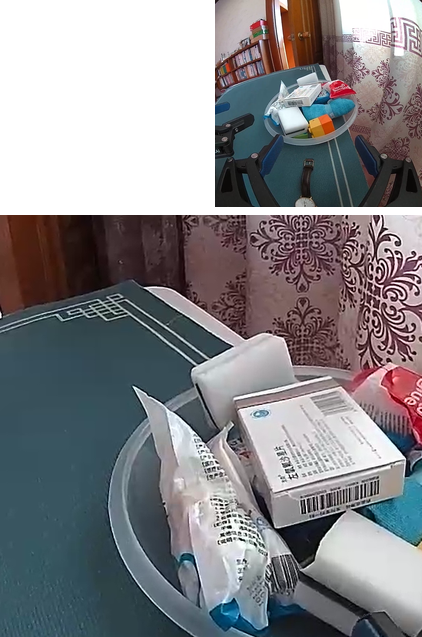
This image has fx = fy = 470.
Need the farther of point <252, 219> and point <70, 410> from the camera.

point <252, 219>

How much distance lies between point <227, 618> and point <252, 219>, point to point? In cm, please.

54.9

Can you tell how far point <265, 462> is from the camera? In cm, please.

21.1

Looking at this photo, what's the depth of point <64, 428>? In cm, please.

33.6

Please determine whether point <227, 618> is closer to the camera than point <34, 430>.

yes

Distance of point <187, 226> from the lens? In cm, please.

76.9

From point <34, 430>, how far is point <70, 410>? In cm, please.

3.4

